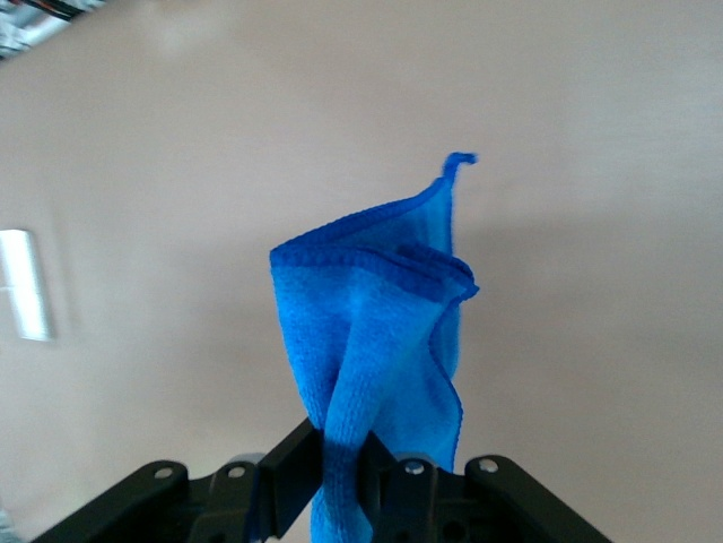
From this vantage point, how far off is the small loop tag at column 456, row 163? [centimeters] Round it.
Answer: 41 centimeters
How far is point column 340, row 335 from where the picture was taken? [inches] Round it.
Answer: 5 inches
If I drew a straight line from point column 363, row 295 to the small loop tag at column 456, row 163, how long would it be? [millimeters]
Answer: 316 millimeters
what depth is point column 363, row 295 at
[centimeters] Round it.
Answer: 12 centimeters
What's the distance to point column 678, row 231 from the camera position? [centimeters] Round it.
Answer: 34 centimeters
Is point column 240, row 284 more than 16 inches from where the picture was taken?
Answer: yes
